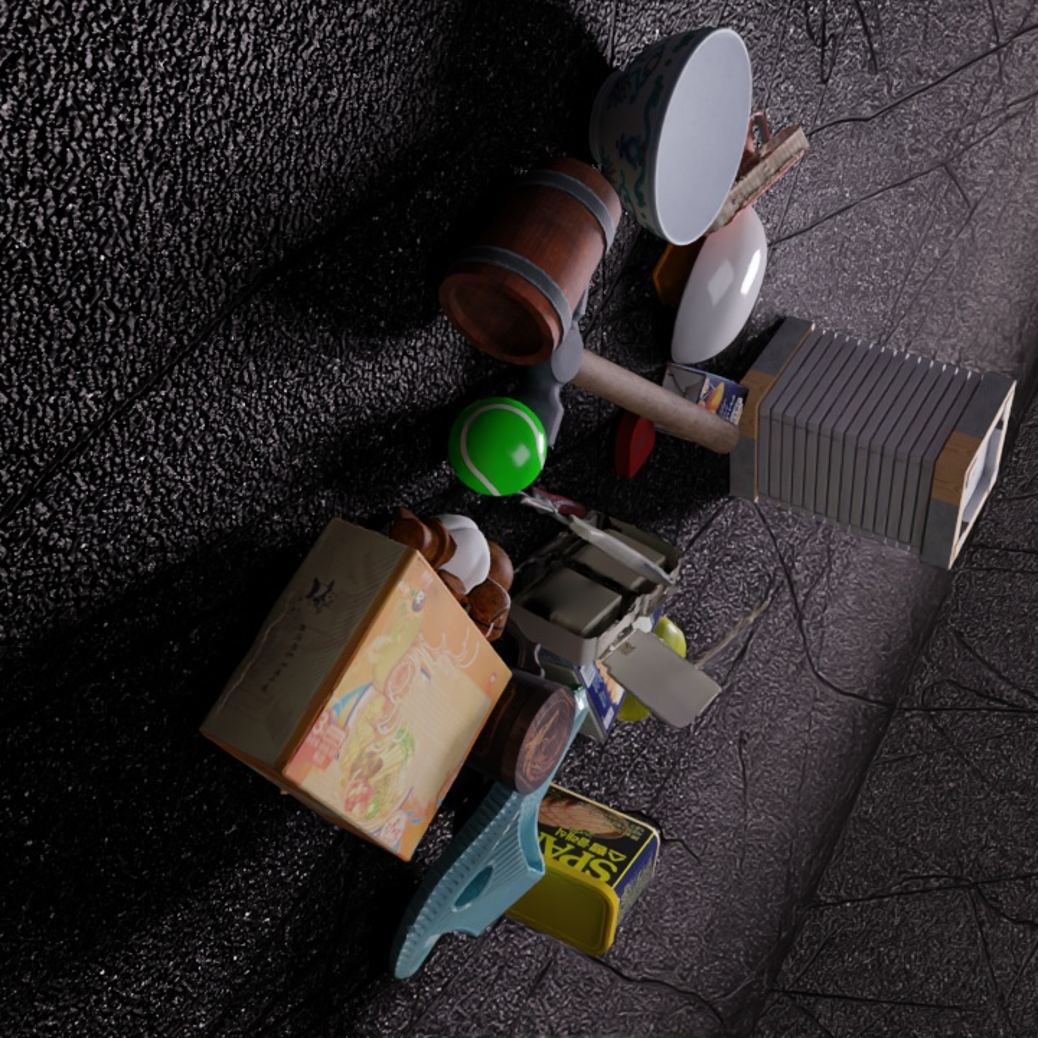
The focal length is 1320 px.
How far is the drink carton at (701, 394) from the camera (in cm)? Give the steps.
Opposite edges: (665, 367), (743, 409)
Real size: about 8.1 cm
Size in pixels = sqrt((743 - 665)^2 + (409 - 367)^2) = 89 px
Distance = focal length * real size / size in pixels = 1320 * 8.1 / 89 = 120.1 cm
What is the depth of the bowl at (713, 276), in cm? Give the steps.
Opposite edges: (751, 206), (688, 365)
Real size: about 14.7 cm
Size in pixels = sqrt((751 - 688)^2 + (365 - 206)^2) = 171 px
Distance = focal length * real size / size in pixels = 1320 * 14.7 / 171 = 113.5 cm
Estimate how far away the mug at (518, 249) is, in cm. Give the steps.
Opposite edges: (596, 169), (476, 348)
Real size: about 13.7 cm
Size in pixels = sqrt((596 - 476)^2 + (348 - 169)^2) = 216 px
Distance = focal length * real size / size in pixels = 1320 * 13.7 / 216 = 83.7 cm
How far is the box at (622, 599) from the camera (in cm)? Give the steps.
Opposite edges: (598, 513), (598, 739)
Real size: about 17.8 cm
Size in pixels = 739 - 513 = 226 px
Distance = focal length * real size / size in pixels = 1320 * 17.8 / 226 = 104.0 cm
